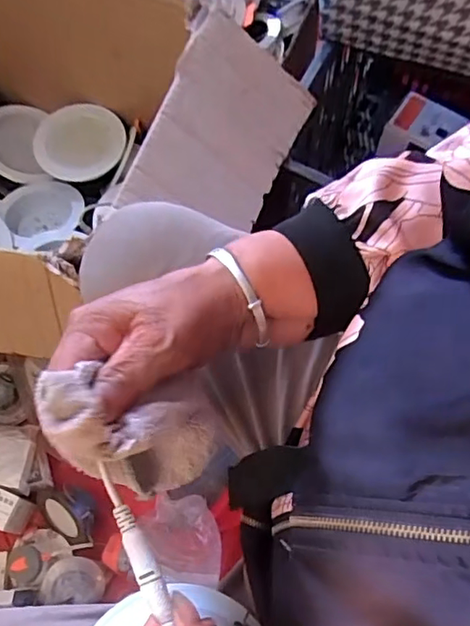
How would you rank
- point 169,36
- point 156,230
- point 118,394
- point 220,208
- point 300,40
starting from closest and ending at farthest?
point 118,394
point 156,230
point 220,208
point 169,36
point 300,40

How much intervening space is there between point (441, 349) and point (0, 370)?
0.764m

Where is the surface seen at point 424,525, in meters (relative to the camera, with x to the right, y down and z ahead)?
(0.072, 0.080, 0.198)

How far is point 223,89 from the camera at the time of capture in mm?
678

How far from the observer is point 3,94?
3.275 ft

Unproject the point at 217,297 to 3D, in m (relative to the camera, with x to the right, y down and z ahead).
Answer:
(-0.010, -0.005, 0.312)

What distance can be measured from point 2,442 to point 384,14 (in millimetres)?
718

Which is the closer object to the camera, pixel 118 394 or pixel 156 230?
pixel 118 394

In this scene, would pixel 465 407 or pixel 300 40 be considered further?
pixel 300 40

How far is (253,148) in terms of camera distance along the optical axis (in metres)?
0.697

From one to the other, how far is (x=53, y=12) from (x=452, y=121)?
0.603 m

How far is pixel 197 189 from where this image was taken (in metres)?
0.659

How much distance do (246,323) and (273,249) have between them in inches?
1.73

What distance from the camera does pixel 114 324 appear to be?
11.24 inches

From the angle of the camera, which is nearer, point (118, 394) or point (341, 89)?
point (118, 394)

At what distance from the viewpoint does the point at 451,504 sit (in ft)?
0.645

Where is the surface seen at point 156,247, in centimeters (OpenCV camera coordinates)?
(-5.8, -4.3, 42.8)

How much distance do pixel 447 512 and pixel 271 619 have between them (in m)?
0.154

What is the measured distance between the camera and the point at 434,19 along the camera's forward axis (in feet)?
2.416

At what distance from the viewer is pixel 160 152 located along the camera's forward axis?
0.638 meters

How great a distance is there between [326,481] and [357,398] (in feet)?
0.136

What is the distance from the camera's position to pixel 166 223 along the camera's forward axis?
443 mm

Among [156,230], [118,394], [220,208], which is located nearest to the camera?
[118,394]
